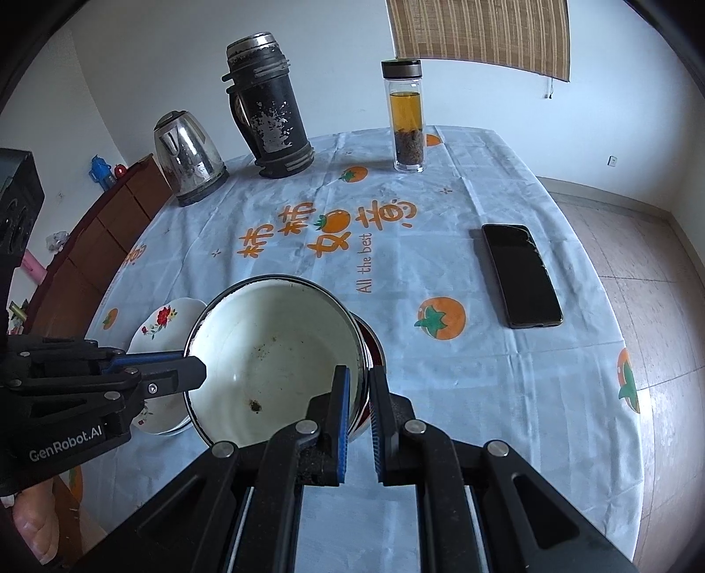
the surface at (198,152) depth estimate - 0.513 meters
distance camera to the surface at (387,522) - 0.178 meters
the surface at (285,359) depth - 0.169 meters
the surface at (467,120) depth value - 1.390 meters
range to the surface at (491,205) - 0.379 meters
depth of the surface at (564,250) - 0.304 meters
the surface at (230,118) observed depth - 1.504 meters
